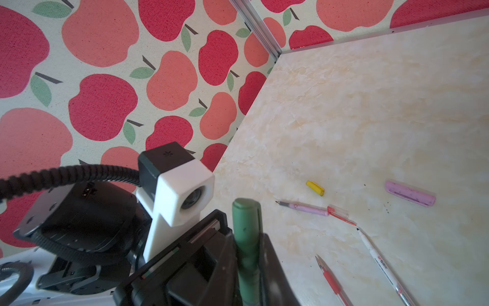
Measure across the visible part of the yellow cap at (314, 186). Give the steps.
Actual size ≈ 4.0 cm
Opposite edges: (307, 181), (323, 193)
Apparent size = √((323 − 307)² + (193 − 181)²) = 20 px
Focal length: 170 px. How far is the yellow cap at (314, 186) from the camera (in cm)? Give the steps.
Depth = focal length × actual size / apparent size = 170 × 4.0 / 20 = 34.0 cm
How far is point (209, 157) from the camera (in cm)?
71.9
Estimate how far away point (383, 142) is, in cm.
31.6
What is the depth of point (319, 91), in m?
0.479
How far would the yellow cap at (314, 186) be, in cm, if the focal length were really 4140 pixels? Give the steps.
Depth = focal length × actual size / apparent size = 4140 × 4.0 / 20 = 828.0 cm
